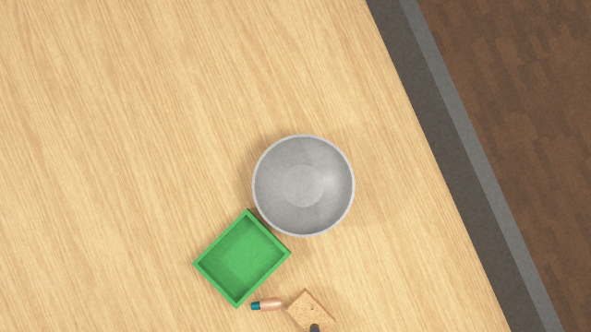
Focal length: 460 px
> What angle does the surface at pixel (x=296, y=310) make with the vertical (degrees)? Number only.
90
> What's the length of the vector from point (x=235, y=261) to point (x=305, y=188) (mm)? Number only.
148
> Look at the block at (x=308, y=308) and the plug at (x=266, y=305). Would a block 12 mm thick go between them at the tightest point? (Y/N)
N
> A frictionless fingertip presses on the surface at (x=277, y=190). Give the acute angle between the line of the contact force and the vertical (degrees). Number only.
31
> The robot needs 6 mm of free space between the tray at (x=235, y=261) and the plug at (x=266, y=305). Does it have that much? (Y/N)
Y
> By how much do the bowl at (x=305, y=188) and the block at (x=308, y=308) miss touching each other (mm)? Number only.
81
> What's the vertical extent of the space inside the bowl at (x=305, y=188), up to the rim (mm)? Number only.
52
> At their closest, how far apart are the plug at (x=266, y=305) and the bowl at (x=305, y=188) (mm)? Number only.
101
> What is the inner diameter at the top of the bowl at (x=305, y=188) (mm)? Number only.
134
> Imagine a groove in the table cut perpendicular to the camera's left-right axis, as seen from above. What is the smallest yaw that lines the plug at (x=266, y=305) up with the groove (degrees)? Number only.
84
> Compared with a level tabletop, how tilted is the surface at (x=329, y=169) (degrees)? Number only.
37
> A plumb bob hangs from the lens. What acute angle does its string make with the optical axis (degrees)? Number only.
3
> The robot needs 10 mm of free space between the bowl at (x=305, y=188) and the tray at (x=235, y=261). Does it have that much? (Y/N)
Y
